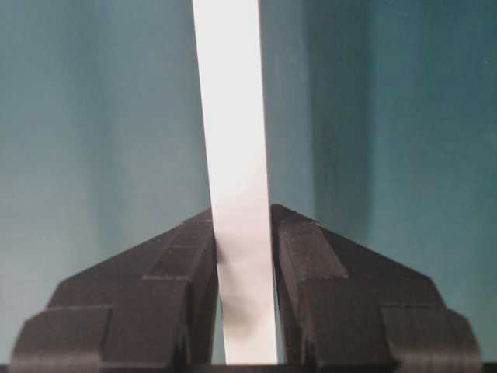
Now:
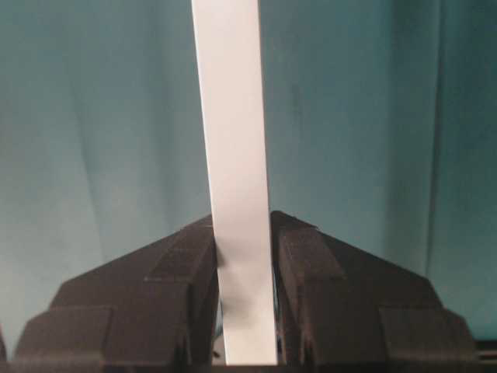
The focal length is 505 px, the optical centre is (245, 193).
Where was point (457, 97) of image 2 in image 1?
out of view
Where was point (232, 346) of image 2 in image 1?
moved
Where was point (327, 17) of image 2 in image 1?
out of view
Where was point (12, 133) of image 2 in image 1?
out of view
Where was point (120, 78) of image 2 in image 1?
[16, 89]
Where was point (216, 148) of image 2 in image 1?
moved
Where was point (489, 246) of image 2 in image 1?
out of view
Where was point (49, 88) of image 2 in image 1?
out of view
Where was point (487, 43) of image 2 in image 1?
out of view
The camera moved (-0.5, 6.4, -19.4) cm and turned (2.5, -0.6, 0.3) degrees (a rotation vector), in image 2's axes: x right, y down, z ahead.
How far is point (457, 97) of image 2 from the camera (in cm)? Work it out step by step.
In image 1: out of view, so can't triangulate
Depth ≈ 42.5 cm
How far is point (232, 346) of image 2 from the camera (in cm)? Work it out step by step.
In image 1: it moved, so can't triangulate
Depth ≈ 14.3 cm
